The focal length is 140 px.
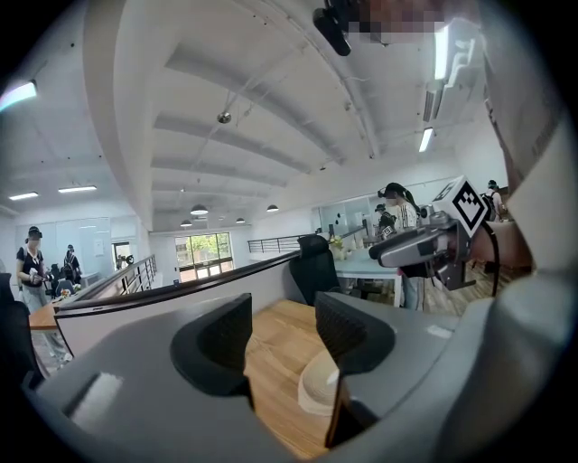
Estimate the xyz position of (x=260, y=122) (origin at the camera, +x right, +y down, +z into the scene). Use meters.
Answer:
(-0.580, -2.456, 2.624)

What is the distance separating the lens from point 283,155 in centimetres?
427.0

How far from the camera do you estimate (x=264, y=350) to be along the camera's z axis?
441 mm

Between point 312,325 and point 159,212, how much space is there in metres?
7.480

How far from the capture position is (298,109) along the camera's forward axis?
2324 mm

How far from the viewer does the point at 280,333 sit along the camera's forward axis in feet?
1.789

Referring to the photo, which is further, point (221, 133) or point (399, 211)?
point (221, 133)

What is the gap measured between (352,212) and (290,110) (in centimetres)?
437.2

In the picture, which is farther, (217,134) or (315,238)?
(217,134)

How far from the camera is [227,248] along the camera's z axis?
675.4cm

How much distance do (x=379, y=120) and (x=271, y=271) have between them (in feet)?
13.442

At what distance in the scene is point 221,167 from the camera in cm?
416.9

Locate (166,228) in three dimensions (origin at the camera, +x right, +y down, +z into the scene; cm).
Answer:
(-559.7, -6.4, 520.1)

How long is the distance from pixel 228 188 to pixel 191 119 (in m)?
3.769

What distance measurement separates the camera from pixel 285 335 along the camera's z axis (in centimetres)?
52.1

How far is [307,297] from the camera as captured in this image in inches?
36.28

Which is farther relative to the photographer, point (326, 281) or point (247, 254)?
point (247, 254)
